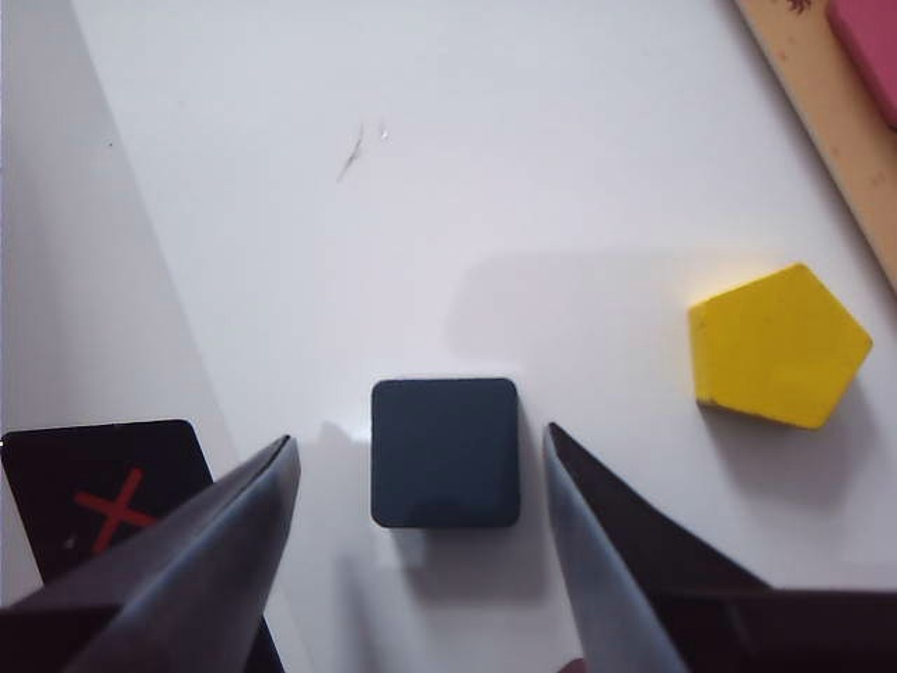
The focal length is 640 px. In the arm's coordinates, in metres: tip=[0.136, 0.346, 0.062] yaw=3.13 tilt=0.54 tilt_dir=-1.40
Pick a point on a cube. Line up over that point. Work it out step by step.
Cube: pixel (444, 452)
Where the gripper would land: (419, 447)
Gap right in the image ≈ 0.006 m
Gap up in the image ≈ 0.000 m
Image right, in the arm's axes = (cos(yaw), sin(yaw)) = (cos(3.13), sin(3.13)) = (-1.000, 0.012)
Image up, in the arm's axes = (-sin(yaw), cos(yaw)) = (-0.012, -1.000)
Move = gap right × image right + gap up × image up = 0.006 × (-1.000, 0.012) + 0.000 × (-0.012, -1.000) = (-0.006, 0.000) m
Goal = tip + move = (0.136, 0.346) + (-0.006, 0.000) = (0.130, 0.346) m
Length of the move = √((-0.006)² + 0.000²) = 0.006 m
Lined up before moving (within 0.02 m)? 0.006 < 0.02, so yes
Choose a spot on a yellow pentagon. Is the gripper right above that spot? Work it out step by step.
Yellow pentagon: pixel (778, 347)
Where the gripper would land: (419, 447)
Gap right in the image ≈ 0.075 m
Gap up in the image ≈ 0.028 m
Image right, in the arm's axes = (cos(yaw), sin(yaw)) = (cos(3.13), sin(3.13)) = (-1.000, 0.012)
Image up, in the arm's axes = (-sin(yaw), cos(yaw)) = (-0.012, -1.000)
Move = gap right × image right + gap up × image up = 0.075 × (-1.000, 0.012) + 0.028 × (-0.012, -1.000) = (-0.075, -0.027) m
Goal = tip + move = (0.136, 0.346) + (-0.075, -0.027) = (0.061, 0.319) m
Length of the move = √((-0.075)² + (-0.027)²) = 0.080 m
Lined up (within 0.02 m)? 0.080 ≥ 0.02, so no
